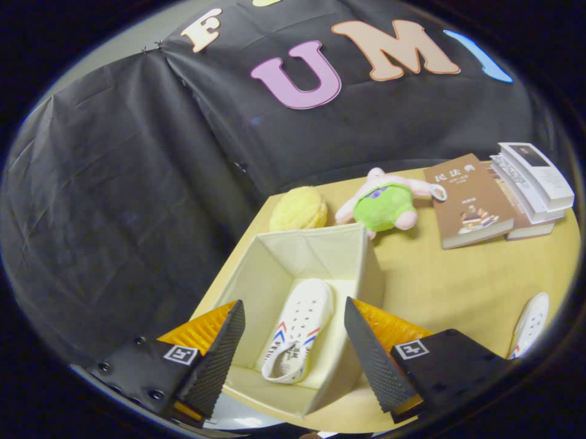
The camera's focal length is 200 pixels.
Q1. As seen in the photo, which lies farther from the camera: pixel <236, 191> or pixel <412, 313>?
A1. Pixel <236, 191>.

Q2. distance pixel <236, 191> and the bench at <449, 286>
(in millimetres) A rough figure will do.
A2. 919 mm.

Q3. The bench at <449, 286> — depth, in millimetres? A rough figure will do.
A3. 252 mm.

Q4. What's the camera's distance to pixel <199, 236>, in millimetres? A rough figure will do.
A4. 764 mm.

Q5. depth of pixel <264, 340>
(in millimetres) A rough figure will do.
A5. 313 mm.

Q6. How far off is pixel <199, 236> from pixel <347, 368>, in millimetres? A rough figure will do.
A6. 767 mm.

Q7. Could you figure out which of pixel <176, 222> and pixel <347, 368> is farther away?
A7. Pixel <176, 222>.

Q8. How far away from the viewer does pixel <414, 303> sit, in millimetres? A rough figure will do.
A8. 271 mm.

